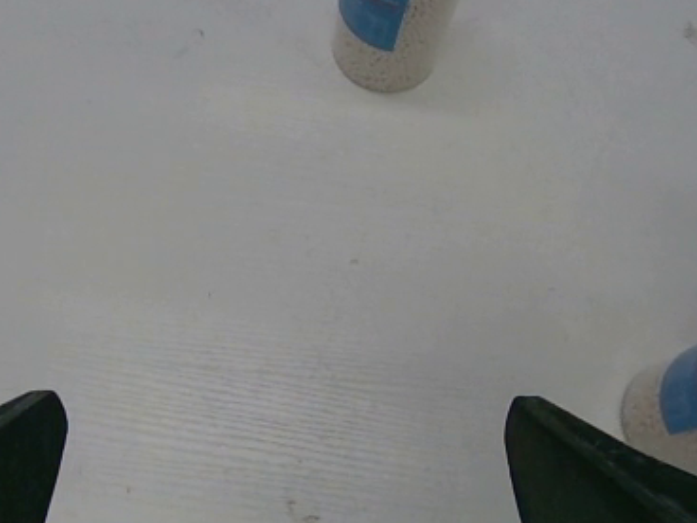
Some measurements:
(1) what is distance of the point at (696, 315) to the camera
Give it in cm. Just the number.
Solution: 38.5
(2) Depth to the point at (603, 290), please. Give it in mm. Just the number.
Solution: 385
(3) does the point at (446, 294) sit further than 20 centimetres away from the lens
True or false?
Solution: true
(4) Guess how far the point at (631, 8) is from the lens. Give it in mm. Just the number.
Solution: 451
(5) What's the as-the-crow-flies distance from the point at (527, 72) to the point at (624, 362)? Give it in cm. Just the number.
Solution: 16.9
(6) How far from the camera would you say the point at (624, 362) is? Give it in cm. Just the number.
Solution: 37.2
